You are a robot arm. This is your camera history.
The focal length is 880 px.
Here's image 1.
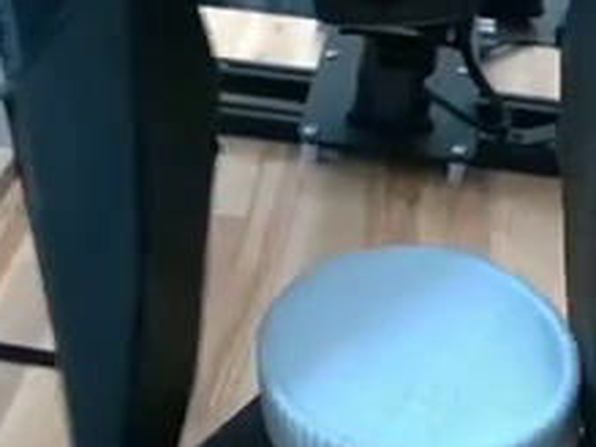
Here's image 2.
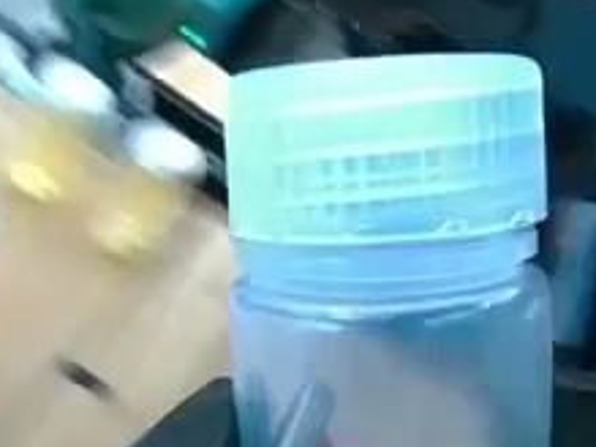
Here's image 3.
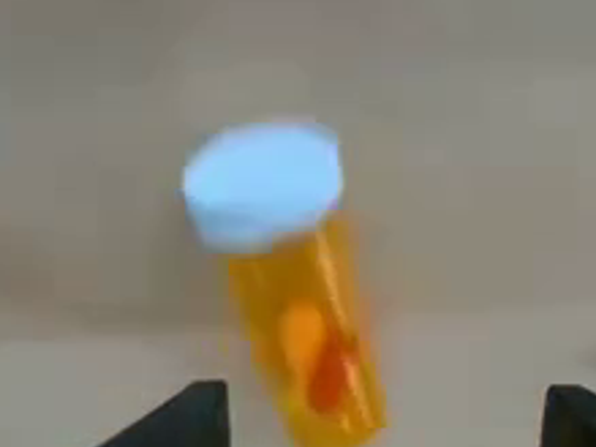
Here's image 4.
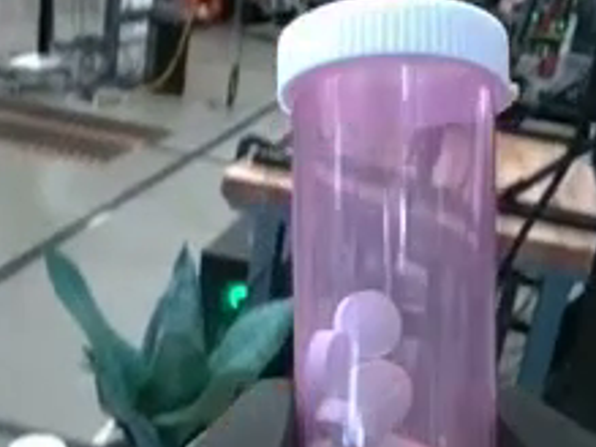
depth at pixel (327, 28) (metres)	0.10
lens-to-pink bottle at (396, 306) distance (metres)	0.09
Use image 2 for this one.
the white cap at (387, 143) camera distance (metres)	0.09
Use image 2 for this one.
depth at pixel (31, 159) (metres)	0.42
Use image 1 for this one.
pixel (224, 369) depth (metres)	0.50
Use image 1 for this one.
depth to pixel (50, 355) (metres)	0.50
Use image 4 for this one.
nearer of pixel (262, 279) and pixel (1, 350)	pixel (262, 279)
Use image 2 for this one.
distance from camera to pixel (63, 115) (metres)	0.40
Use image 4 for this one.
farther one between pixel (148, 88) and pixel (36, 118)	pixel (148, 88)
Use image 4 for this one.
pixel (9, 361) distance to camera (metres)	2.62
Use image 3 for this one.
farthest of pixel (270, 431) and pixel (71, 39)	pixel (270, 431)
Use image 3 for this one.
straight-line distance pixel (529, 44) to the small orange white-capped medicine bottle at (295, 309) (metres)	0.07
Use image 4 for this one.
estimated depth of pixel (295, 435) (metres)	0.09
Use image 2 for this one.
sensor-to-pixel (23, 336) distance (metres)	0.35
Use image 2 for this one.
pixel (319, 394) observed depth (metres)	0.09
